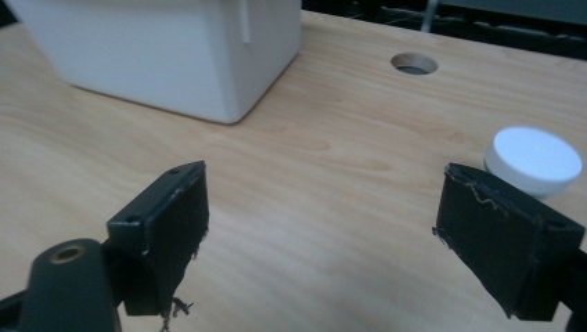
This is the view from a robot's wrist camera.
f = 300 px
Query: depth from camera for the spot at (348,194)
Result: 209 millimeters
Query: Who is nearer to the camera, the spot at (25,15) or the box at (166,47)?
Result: the box at (166,47)
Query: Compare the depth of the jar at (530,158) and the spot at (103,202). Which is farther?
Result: the spot at (103,202)
